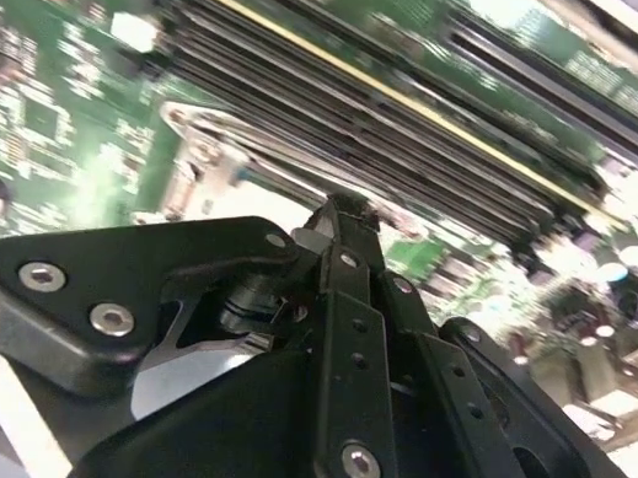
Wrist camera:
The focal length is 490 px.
Depth reading at the surface at (505, 211)?
A) 0.17 m
B) 0.10 m
C) 0.06 m
D) 0.03 m

A

Depth comparison between the surface at (364, 166) and the surface at (406, 269): which is farther?
A) the surface at (406, 269)
B) the surface at (364, 166)

A

Could you check which is nearer to the camera, the surface at (563, 390) or the surface at (326, 75)?
A) the surface at (563, 390)
B) the surface at (326, 75)

B

Work out how far the surface at (110, 27) is from the camera's viewpoint.
A) 0.26 m
B) 0.15 m

B

